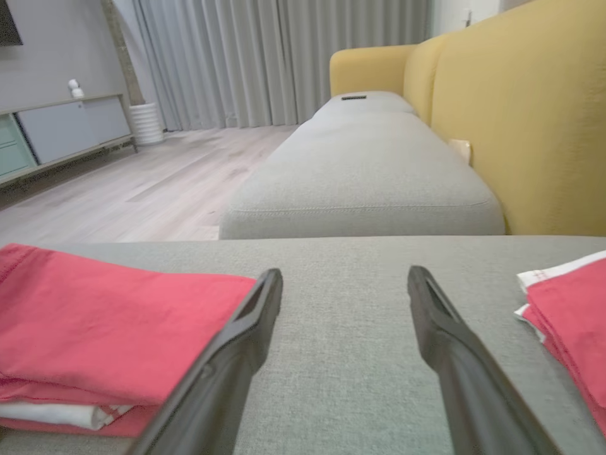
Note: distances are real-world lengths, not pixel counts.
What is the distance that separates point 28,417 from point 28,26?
323.8 cm

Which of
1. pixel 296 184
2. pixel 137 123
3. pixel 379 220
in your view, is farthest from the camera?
pixel 137 123

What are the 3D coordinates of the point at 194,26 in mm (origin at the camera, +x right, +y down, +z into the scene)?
(-1125, -2103, 3541)

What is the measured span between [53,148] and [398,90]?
2498mm

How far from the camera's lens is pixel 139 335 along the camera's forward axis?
20.1 centimetres

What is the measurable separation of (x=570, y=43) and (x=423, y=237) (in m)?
0.36

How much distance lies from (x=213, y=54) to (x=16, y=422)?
4.04 meters

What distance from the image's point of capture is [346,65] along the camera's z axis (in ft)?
8.67

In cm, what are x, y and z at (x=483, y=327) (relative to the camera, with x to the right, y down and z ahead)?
(13.5, 7.4, 21.3)

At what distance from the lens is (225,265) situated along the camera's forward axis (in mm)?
349

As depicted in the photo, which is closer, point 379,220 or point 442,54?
point 379,220

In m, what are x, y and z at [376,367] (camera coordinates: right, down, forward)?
(0.048, 0.092, 0.194)

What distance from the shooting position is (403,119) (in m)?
1.20

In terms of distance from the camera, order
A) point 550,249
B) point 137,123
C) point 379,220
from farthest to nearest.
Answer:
point 137,123, point 379,220, point 550,249

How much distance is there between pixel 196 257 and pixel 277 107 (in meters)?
3.65

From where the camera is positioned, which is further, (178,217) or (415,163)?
(178,217)

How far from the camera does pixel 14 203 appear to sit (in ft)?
6.61

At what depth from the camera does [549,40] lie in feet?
1.52

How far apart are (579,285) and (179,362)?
0.879 ft

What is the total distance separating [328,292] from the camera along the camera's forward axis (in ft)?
0.90

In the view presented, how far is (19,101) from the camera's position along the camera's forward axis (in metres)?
2.35

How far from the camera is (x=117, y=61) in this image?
10.544ft

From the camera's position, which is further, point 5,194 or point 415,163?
point 5,194
